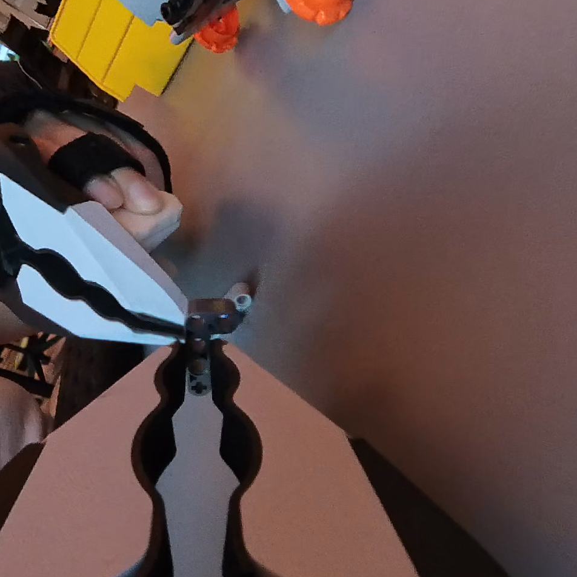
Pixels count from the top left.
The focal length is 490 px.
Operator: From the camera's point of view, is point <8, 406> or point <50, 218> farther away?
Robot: point <8, 406>
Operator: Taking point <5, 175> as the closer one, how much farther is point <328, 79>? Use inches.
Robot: 1.9 inches
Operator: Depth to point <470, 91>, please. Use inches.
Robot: 6.6 inches
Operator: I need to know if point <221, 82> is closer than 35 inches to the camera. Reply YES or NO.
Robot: YES
